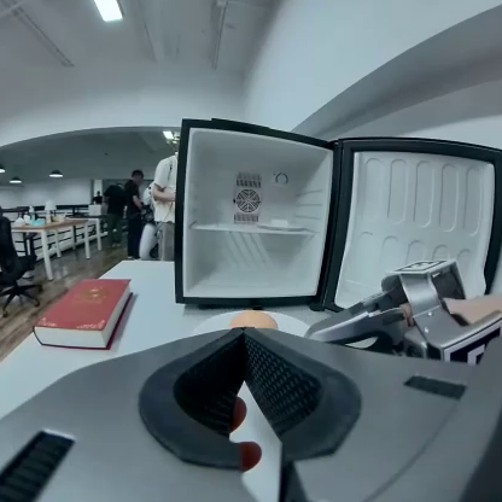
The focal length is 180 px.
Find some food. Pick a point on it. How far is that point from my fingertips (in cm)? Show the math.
Where the fingertips would meet: pixel (253, 323), depth ≈ 11.0 cm
Food: pixel (255, 320), depth ≈ 20.8 cm
Ahead = object depth - fingertip depth = 20.8 - 11.0 = 9.8 cm
Right of the fingertips ≈ 0.9 cm
Down from the fingertips ≈ 4.3 cm
Distance = sqrt(ahead^2 + right^2 + down^2) = sqrt(9.8^2 + 0.9^2 + 4.3^2) = 10.7 cm
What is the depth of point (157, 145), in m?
3.864
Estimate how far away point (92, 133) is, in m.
2.111
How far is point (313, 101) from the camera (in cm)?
67.1
